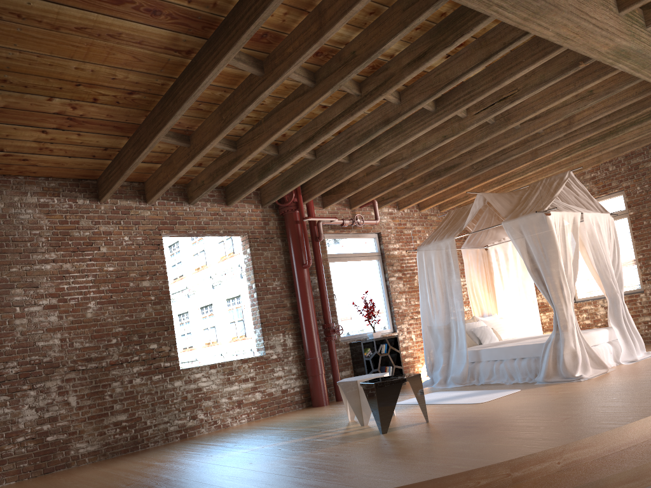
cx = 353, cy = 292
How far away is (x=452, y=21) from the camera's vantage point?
487cm

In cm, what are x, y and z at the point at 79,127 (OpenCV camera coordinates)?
(-274, -164, 558)

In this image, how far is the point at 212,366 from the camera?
24.8 ft

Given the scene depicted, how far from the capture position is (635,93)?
711 centimetres

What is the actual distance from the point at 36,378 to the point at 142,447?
147 centimetres

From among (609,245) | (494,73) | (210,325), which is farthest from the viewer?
(210,325)

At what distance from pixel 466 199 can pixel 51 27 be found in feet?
25.8

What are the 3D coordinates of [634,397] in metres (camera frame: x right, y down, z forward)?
(2.57, 0.96, 5.11)

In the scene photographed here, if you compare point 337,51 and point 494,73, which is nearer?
point 337,51

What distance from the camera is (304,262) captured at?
8433mm

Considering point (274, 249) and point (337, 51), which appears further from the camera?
point (274, 249)

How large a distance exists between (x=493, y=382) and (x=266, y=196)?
4.24m

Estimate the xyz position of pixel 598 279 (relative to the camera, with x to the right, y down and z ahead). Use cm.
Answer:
(360, -19, 824)

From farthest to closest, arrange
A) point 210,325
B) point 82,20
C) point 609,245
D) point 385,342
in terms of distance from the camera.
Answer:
point 210,325, point 385,342, point 609,245, point 82,20

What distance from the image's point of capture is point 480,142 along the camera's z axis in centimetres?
753

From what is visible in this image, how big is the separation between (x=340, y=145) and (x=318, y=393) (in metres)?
3.57

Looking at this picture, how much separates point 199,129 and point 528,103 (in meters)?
3.98

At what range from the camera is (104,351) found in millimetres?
6715

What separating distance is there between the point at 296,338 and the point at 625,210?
6.08 m

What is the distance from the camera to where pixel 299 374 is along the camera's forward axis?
8.43m

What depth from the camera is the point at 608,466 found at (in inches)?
147

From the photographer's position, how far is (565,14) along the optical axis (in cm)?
427

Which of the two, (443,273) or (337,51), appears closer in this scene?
(337,51)
